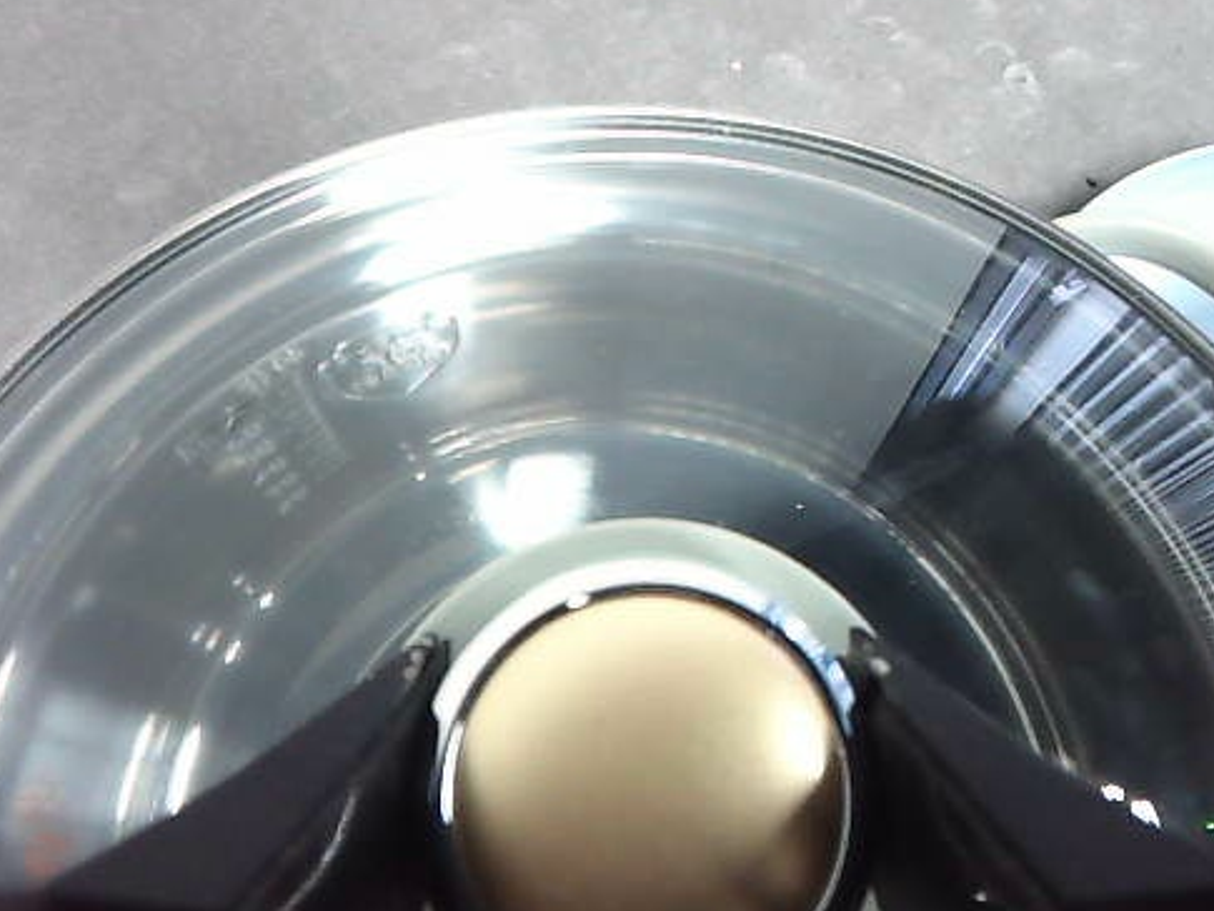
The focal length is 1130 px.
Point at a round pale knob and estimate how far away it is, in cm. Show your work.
Location: (652, 789)
Edge pixels: (460, 863), (843, 736)
Span in the image = sqrt((843 - 460)^2 + (863 - 736)^2) = 404 px
Physical span: about 3.7 cm
Depth = focal length * physical span / span in the image = 1130 * 3.7 / 404 = 10.3 cm
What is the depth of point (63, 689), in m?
0.189
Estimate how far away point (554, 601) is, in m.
0.109
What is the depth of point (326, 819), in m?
0.091
